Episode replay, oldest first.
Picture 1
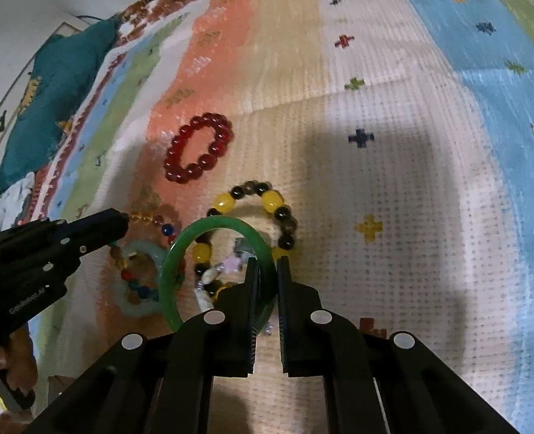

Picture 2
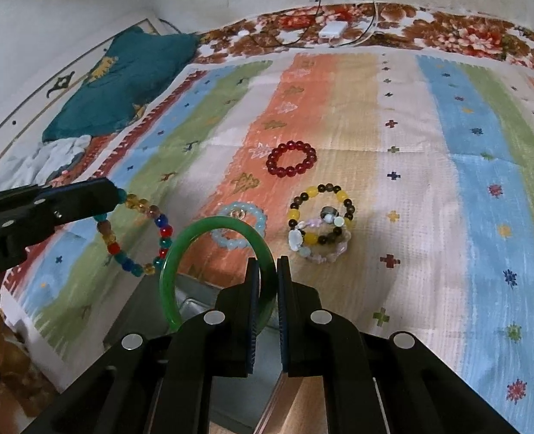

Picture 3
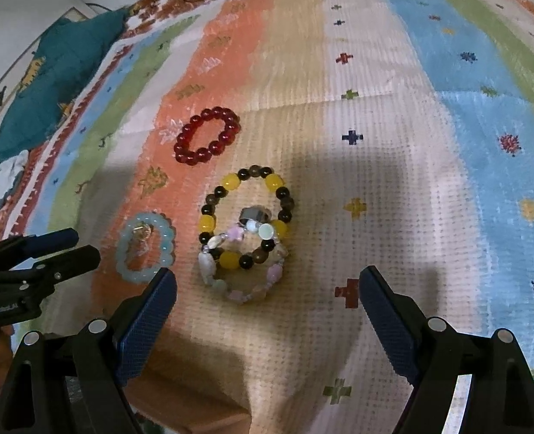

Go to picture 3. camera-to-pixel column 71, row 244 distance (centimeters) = 20
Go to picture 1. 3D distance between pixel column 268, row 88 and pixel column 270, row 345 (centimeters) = 20
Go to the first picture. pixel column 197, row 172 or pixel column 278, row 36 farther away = pixel column 278, row 36
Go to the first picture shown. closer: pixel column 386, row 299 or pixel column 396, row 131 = pixel column 386, row 299
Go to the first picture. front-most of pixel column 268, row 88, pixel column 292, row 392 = pixel column 292, row 392
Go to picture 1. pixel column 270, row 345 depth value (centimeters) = 13
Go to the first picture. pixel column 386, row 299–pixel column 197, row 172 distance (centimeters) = 17
